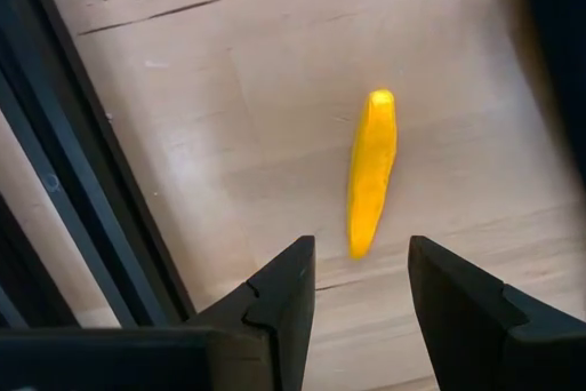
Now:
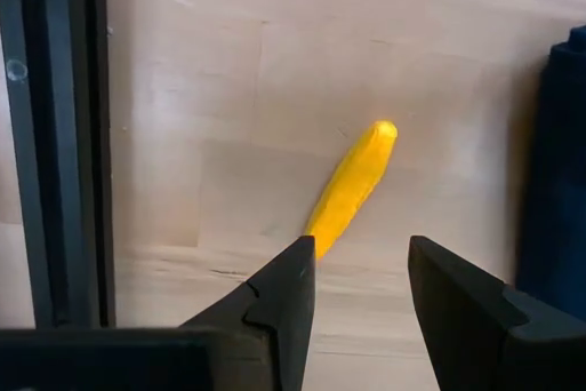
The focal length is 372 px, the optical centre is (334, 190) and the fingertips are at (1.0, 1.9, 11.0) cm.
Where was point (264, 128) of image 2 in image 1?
[271, 144]
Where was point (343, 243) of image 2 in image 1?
[391, 221]
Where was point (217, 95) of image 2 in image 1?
[218, 132]
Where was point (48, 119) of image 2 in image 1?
[90, 211]
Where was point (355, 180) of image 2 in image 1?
[371, 158]
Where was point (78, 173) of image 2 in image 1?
[130, 247]
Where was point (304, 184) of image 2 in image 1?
[331, 180]
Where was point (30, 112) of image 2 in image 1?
[74, 211]
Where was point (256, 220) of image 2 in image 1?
[302, 228]
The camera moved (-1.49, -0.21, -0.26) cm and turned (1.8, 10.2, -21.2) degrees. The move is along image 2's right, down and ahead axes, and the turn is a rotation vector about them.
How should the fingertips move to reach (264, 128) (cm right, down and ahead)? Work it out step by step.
Match in image 1: (271, 144)
Lens distortion: small
Without the rotation = (271, 144) rotated by (-1.8, -10.2, 21.2) degrees = (222, 121)
Parallax in x = 222 - 264 = -42 px
Pixels from centre = 222 - 334 = -112 px
Depth = (focal length * move right - pixels from centre * move ahead) / parallax = (372 * (-1.49) - (-112) * (-0.26)) / (-42) = (-554.28 - 29.12) / (-42) = -583.4 / (-42) = 13.9 cm
Right of the camera = (x - centre x) * depth / focal length = (264 - 334) * 13.9 / 372 = -2.6 cm
Down from the camera = (y - centre y) * depth / focal length = (128 - 190) * 13.9 / 372 = -2.3 cm
From the fingertips = (right, down, depth) - fingertips = (-2.6, -2.3, 13.9) - (1.0, 1.9, 11.0) = (-3.6, -4.2, 2.9) cm
Would closing now pinch that exact spot? no
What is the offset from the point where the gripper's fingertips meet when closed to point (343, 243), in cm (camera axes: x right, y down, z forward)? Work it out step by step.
Match in image 1: (391, 221)
Lens distortion: small
Without the rotation = (391, 221) rotated by (-1.8, -10.2, 21.2) degrees = (309, 239)
Parallax in x = 309 - 343 = -34 px
Pixels from centre = 309 - 334 = -25 px
Depth = (focal length * move right - pixels from centre * move ahead) / parallax = (372 * (-1.49) - (-25) * (-0.26)) / (-34) = (-554.28 - 6.5) / (-34) = -560.78 / (-34) = 16.5 cm
Right of the camera = (x - centre x) * depth / focal length = (343 - 334) * 16.5 / 372 = 0.4 cm
Down from the camera = (y - centre y) * depth / focal length = (243 - 190) * 16.5 / 372 = 2.4 cm
From the fingertips = (right, down, depth) - fingertips = (0.4, 2.4, 16.5) - (1.0, 1.9, 11.0) = (-0.6, 0.5, 5.5) cm
Would closing now pinch that exact spot? no
